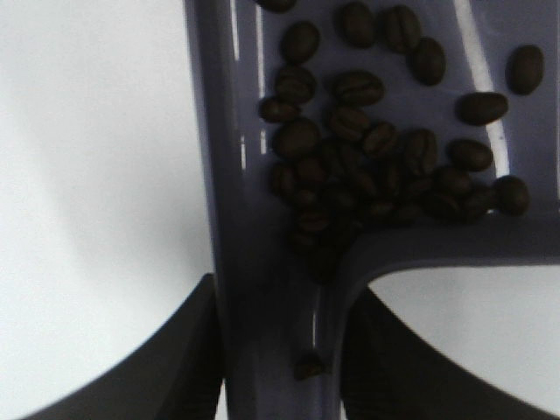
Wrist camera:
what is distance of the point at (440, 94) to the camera Estimated at 11.6cm.
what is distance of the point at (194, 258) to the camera Estimated at 14.7cm.
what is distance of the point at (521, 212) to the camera Estimated at 12.3cm.
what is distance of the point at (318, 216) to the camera Estimated at 12.5cm.
